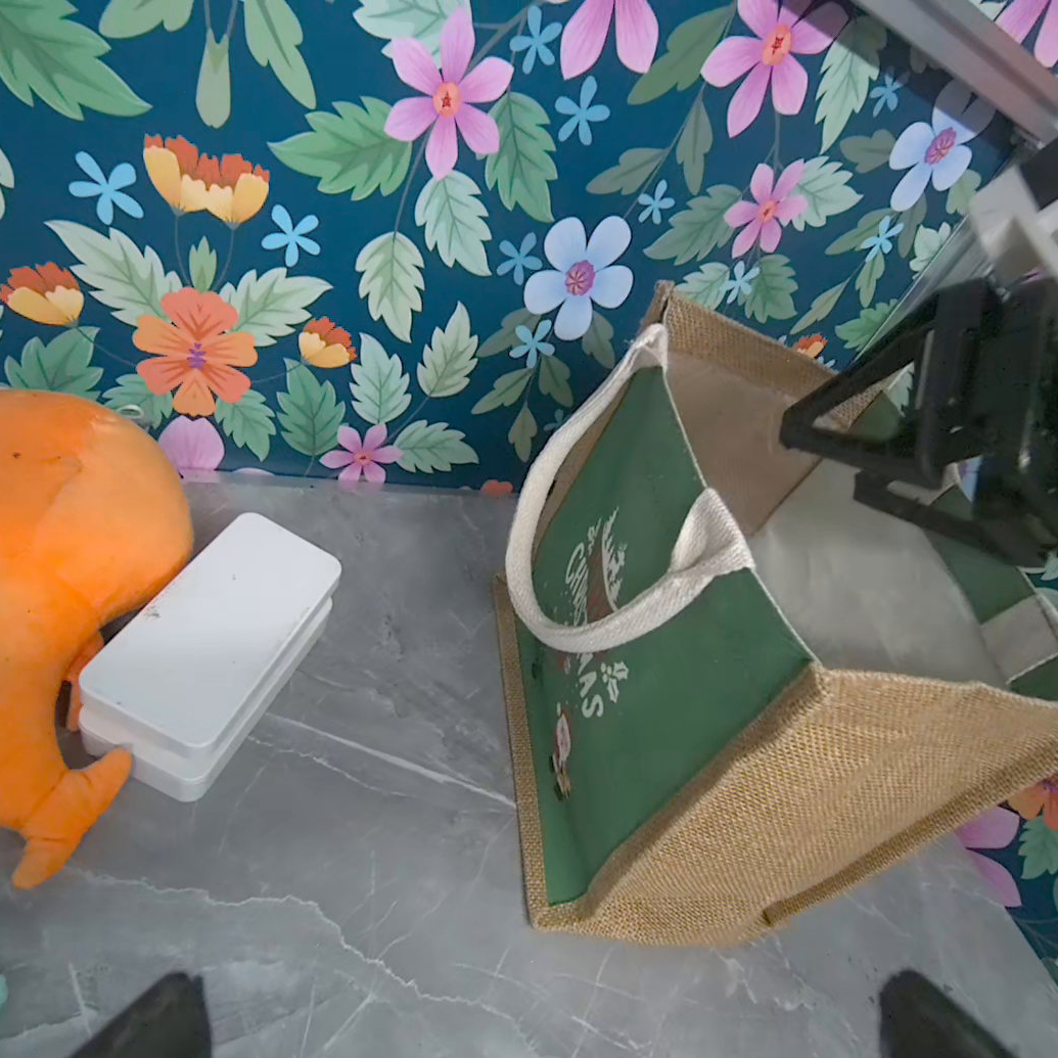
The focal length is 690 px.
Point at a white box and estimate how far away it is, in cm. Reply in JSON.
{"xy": [181, 683], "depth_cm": 32.5}
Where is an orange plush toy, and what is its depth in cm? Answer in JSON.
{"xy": [38, 488], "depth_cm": 31.2}
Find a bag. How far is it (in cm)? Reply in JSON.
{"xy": [740, 760], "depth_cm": 26.3}
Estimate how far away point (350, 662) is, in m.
0.435
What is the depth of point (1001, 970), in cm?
52.5
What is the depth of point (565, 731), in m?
0.388
